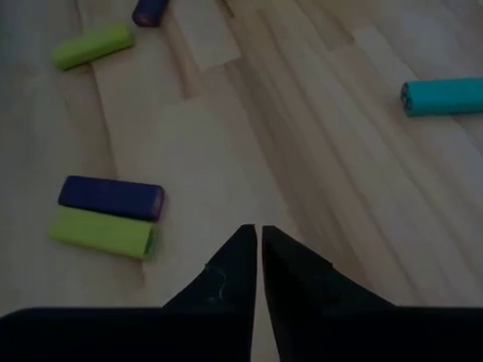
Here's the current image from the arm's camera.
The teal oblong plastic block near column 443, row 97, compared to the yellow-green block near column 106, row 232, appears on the right side in the image.
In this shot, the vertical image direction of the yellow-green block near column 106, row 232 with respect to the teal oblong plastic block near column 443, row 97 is down.
